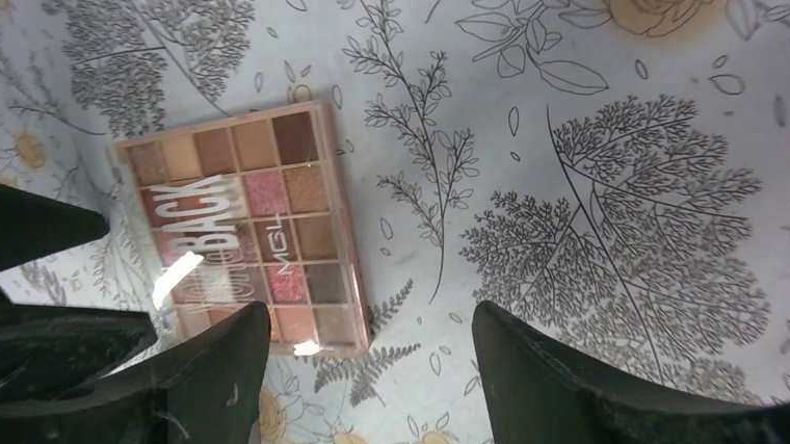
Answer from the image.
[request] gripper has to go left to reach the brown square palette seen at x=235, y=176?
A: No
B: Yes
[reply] B
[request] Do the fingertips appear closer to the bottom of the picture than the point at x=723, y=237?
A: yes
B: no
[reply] A
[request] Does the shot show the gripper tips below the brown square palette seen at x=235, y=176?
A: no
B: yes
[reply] B
